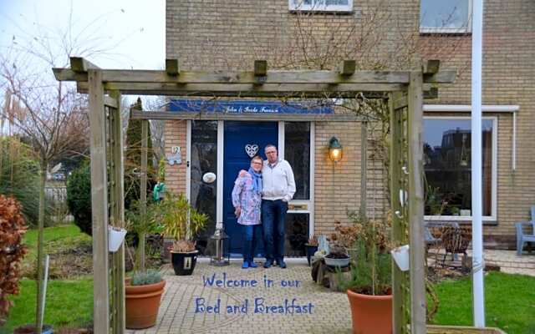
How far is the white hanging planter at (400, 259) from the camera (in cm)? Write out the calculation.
Edges: (402, 245), (402, 271)
True size: about 19.3 cm
Size in the image = 271 - 245 = 26 px
Focal length: about 510 px
Depth = focal length * true size / size in the image = 510 * 19.3 / 26 = 378.6 cm
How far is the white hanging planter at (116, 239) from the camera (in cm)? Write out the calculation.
Edges: (111, 225), (111, 252)
True size: about 20.3 cm
Size in the image = 252 - 225 = 27 px
Depth = focal length * true size / size in the image = 510 * 20.3 / 27 = 383.4 cm
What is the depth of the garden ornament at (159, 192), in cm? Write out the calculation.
Edges: (161, 181), (156, 201)
True size: about 34.5 cm
Size in the image = sqrt((161 - 156)^2 + (201 - 181)^2) = 21 px
Depth = focal length * true size / size in the image = 510 * 34.5 / 21 = 837.9 cm
